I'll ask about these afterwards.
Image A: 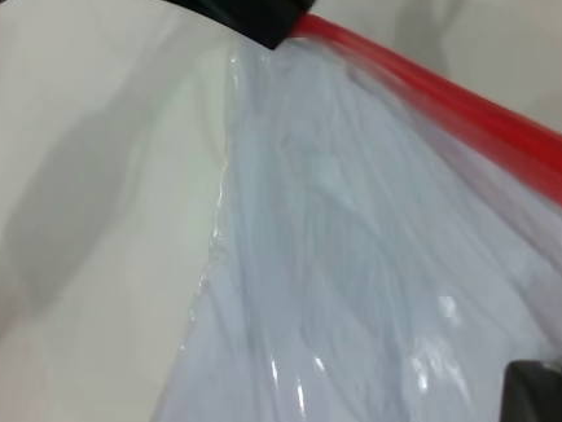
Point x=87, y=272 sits 0.49 meters from the camera.
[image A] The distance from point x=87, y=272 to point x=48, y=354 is 0.06 meters.
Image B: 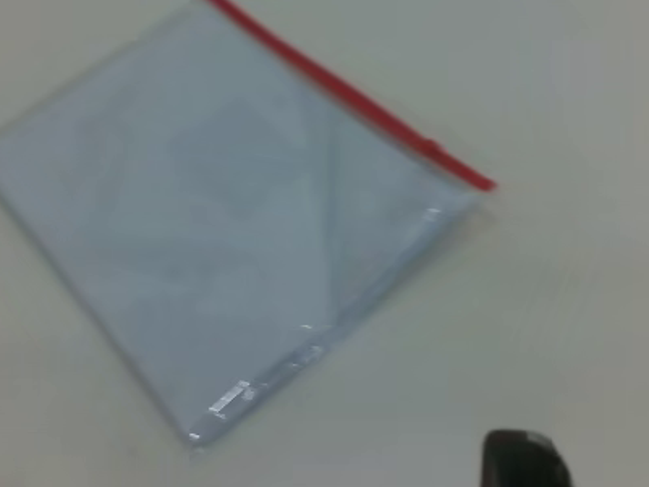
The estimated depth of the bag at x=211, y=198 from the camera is 0.64 meters.
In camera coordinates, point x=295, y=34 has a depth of 0.71 meters.
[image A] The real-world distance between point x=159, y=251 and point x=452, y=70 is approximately 0.20 meters.
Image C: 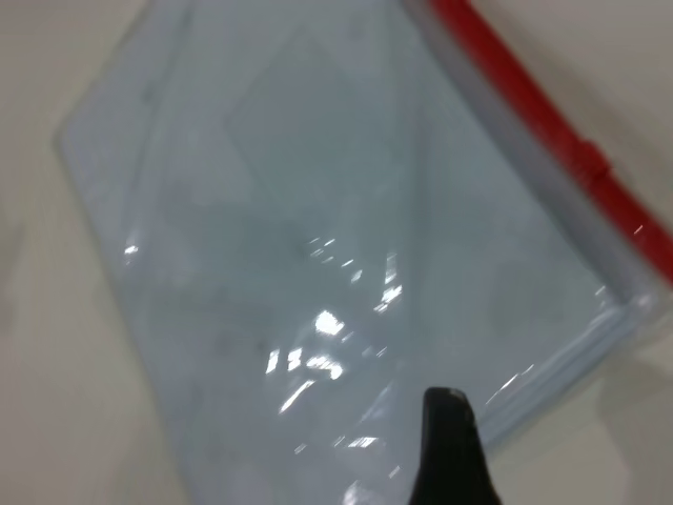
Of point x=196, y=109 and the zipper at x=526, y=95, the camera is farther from point x=196, y=109.
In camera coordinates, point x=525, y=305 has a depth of 0.22 meters.
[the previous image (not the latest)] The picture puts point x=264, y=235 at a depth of 0.62 meters.
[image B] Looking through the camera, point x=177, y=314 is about 0.60 meters away.
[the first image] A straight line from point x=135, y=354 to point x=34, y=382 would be 0.10 meters long.
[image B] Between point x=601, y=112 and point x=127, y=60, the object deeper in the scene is point x=127, y=60.
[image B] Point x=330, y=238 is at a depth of 0.61 meters.
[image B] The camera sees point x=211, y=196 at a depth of 0.64 meters.
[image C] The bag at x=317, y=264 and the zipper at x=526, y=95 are 0.11 meters apart.
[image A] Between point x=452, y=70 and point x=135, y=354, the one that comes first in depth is point x=452, y=70.
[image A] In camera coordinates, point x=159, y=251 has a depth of 0.44 meters.
